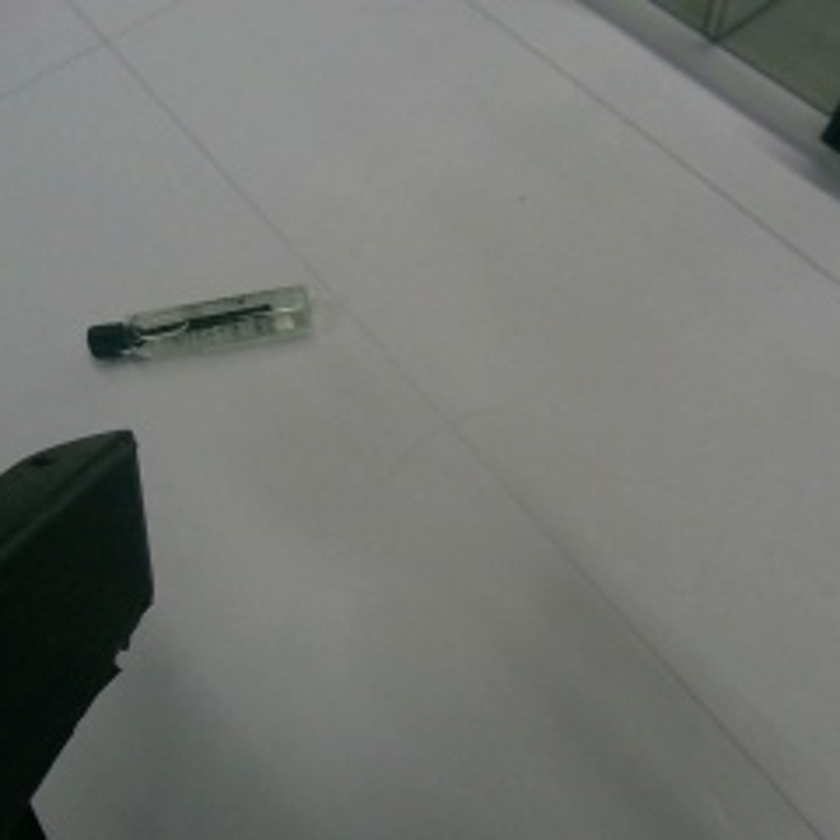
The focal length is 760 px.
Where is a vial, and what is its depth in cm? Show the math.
Pixel: (201, 323)
Opposite edges: (88, 344), (309, 308)
Size in pixels = √((309 - 88)² + (344 - 308)²) = 224 px
Real size ≈ 5.2 cm
Distance = focal length · real size / size in pixels = 760 · 5.2 / 224 = 17.6 cm
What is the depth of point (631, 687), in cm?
14.4
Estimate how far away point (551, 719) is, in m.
0.143
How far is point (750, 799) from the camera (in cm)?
13.5
